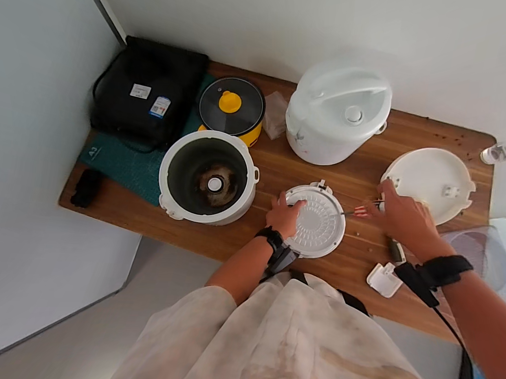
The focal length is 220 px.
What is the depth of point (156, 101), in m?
0.647
